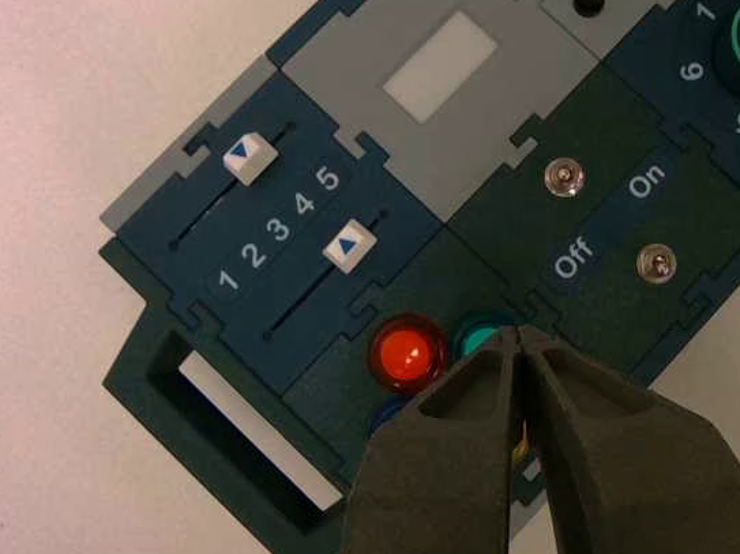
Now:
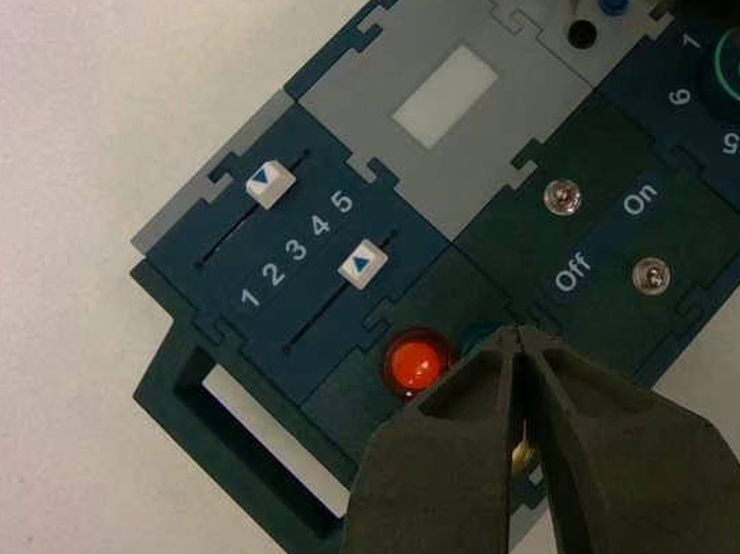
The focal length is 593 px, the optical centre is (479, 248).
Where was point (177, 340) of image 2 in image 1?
[150, 325]
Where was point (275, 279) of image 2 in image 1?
[256, 261]
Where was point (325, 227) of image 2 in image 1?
[309, 206]
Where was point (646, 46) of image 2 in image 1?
[657, 16]
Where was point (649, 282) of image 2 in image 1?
[655, 270]
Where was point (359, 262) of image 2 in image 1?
[345, 243]
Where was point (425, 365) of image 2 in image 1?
[415, 354]
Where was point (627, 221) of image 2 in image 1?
[632, 204]
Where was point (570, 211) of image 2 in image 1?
[572, 193]
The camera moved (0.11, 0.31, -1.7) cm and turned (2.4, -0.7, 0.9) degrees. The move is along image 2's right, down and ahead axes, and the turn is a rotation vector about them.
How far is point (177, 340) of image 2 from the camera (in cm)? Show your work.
Match in image 1: (150, 325)
Lens distortion: small
With the camera's turn undone = (150, 325) rotated by (-2.4, 0.7, -0.9) degrees = (159, 355)
Disparity in x = 159 - 177 = -18 px
Pixels from centre = 159 - 479 = -320 px
Depth = (focal length · move right - pixels from centre · move ahead) / disparity = (593 · 0.11 - (-320) · (-1.7)) / (-18) = (65.23 - 544) / (-18) = -478.77 / (-18) = 26.6 cm
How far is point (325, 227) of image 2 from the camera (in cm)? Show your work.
Match in image 1: (309, 206)
Lens distortion: small
With the camera's turn undone = (309, 206) rotated by (-2.4, 0.7, -0.9) degrees = (317, 234)
Disparity in x = 317 - 325 = -8 px, too small to triangulate
Depth ≈ 26.6 cm
